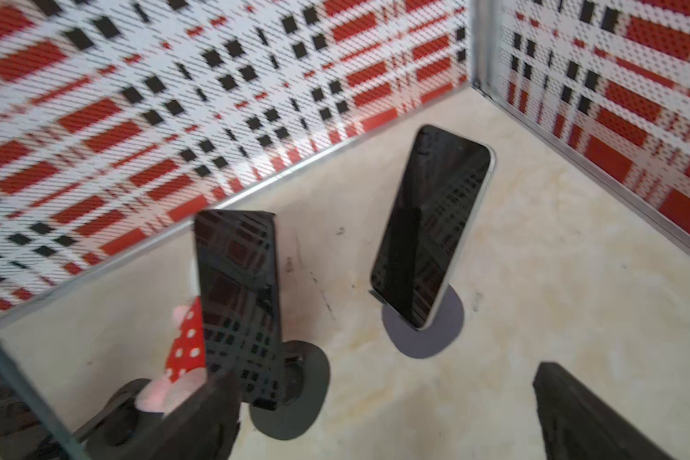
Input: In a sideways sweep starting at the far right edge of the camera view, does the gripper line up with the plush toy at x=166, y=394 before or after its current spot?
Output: after
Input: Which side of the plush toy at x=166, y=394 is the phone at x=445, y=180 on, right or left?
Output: right
